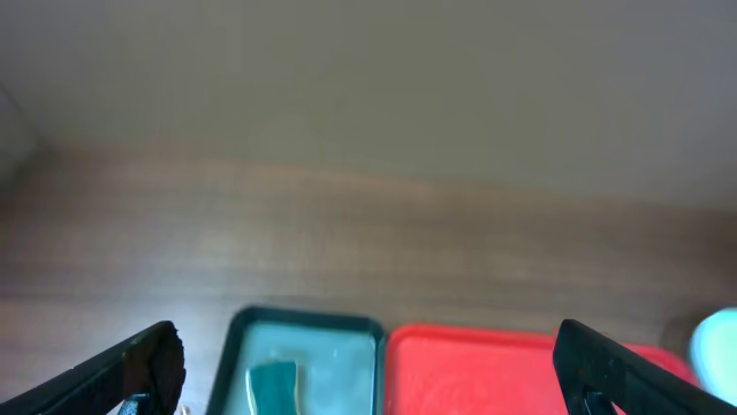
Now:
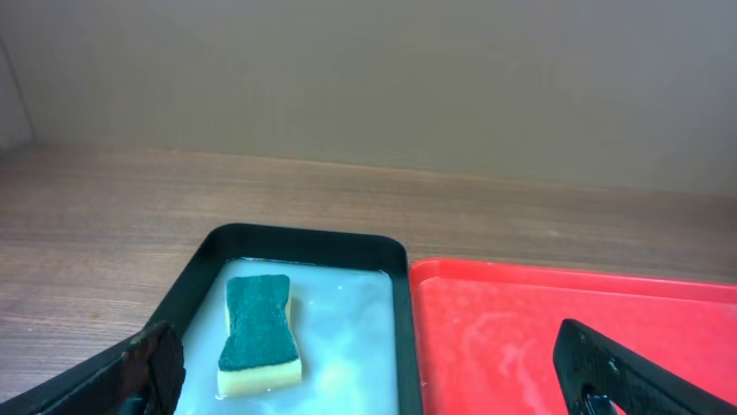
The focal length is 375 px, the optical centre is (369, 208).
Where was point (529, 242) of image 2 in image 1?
[497, 287]
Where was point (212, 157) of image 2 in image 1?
[217, 168]
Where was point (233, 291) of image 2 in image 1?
[255, 379]
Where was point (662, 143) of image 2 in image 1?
[655, 167]
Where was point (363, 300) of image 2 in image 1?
[352, 365]
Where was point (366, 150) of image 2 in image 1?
[364, 161]
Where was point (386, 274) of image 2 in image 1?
[372, 337]
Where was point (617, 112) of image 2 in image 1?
[617, 142]
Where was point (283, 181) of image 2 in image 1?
[286, 206]
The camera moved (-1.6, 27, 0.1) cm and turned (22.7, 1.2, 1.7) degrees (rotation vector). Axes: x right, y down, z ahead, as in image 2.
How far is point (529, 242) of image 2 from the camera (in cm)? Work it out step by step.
Match in image 1: (497, 287)
Lens distortion: small
Without the rotation = (497, 287) rotated by (-22.7, -1.2, -1.7) degrees = (516, 460)
Disparity in y = 460 - 242 = 218 px
Pixels from centre = 460 - 208 = 252 px
Depth = (focal length * move down - pixels from centre * move ahead) / disparity = (375 * 27 - 252 * 0.1) / 218 = (10125 - 25.2) / 218 = 10099.8 / 218 = 46.3 cm
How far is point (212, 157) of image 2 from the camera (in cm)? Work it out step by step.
Match in image 1: (217, 168)
Lens distortion: small
Without the rotation = (217, 168) rotated by (-22.7, -1.2, -1.7) degrees = (202, 325)
Disparity in y = 325 - 157 = 168 px
Pixels from centre = 325 - 208 = 117 px
Depth = (focal length * move down - pixels from centre * move ahead) / disparity = (375 * 27 - 117 * 0.1) / 168 = (10125 - 11.7) / 168 = 10113.3 / 168 = 60.2 cm
